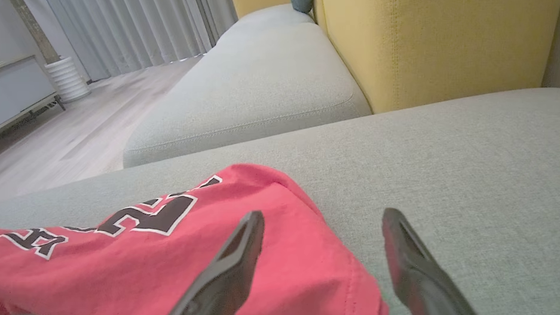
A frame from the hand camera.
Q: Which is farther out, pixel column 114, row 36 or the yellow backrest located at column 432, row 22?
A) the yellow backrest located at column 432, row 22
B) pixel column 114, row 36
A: B) pixel column 114, row 36
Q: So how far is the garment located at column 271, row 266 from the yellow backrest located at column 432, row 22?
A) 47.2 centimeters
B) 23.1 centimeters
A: A) 47.2 centimeters
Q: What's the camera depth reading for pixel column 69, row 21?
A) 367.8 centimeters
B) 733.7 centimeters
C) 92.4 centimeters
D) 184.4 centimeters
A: A) 367.8 centimeters
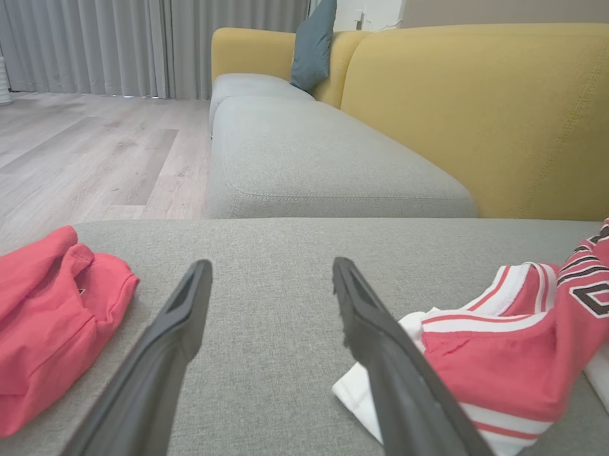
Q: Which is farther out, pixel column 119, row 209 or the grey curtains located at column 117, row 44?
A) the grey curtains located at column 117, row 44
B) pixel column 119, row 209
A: A) the grey curtains located at column 117, row 44
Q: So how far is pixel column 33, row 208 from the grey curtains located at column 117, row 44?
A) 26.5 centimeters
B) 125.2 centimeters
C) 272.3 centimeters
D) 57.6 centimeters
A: C) 272.3 centimeters
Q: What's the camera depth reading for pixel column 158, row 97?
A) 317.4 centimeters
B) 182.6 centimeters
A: A) 317.4 centimeters
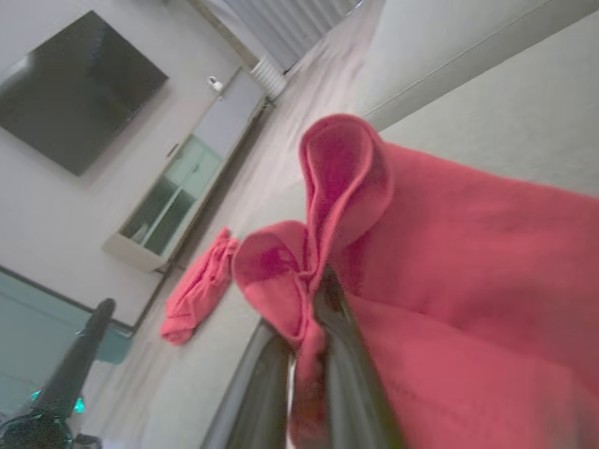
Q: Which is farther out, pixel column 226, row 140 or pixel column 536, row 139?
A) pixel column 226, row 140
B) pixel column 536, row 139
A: A) pixel column 226, row 140
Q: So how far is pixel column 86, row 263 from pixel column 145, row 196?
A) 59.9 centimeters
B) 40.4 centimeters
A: A) 59.9 centimeters
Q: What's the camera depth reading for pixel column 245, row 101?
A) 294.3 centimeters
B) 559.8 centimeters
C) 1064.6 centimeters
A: A) 294.3 centimeters
